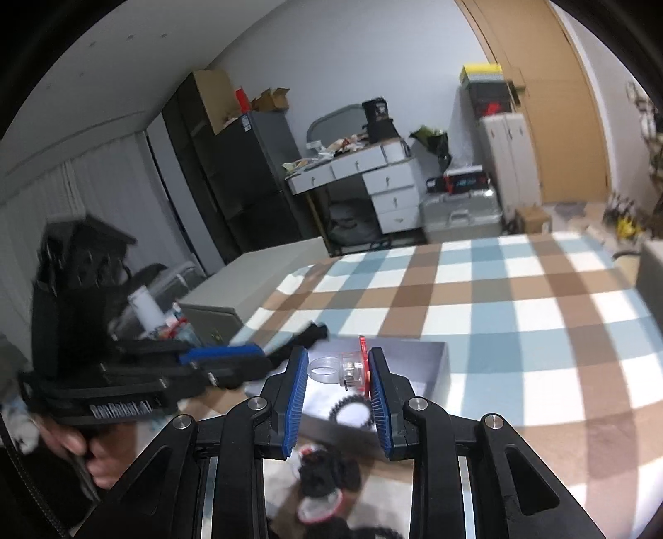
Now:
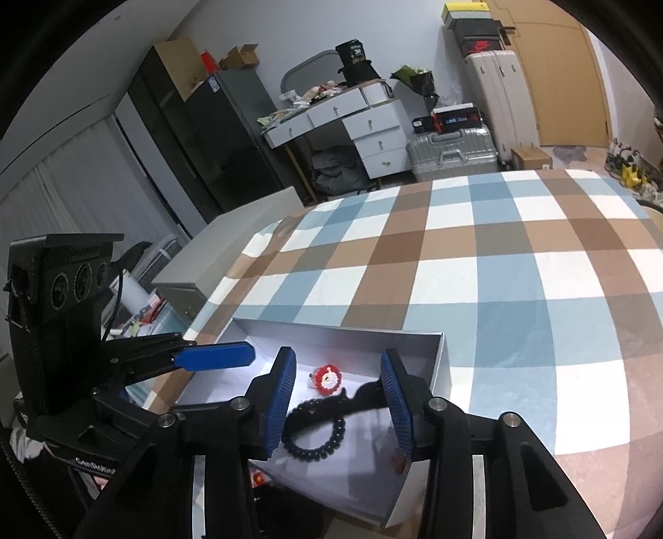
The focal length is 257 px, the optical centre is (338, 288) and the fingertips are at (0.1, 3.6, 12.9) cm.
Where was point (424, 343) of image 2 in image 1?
[432, 349]
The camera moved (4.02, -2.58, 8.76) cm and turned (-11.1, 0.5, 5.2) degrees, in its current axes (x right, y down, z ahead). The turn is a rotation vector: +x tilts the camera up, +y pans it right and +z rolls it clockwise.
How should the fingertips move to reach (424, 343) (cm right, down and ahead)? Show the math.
Same point in image 1: (432, 349)
Lens distortion: small
With the camera's turn undone = (432, 349) rotated by (11.1, -0.5, -5.2) degrees = (430, 290)
Disparity in y = 290 - 343 = -53 px
Pixels from centre = 290 - 288 = 2 px
Depth = (focal length * move down - pixels from centre * move ahead) / disparity = (257 * (-2.58) - 2 * 8.76) / (-53) = (-663.06 - 17.52) / (-53) = -680.58 / (-53) = 12.8 cm
Right of the camera ≈ 4.6 cm
Down from the camera ≈ 2.9 cm
From the fingertips = (right, down, depth) - fingertips = (4.6, 2.9, 12.8) - (0.1, 3.6, 12.9) = (4.5, -0.7, -0.1) cm
Between the fingers? maybe
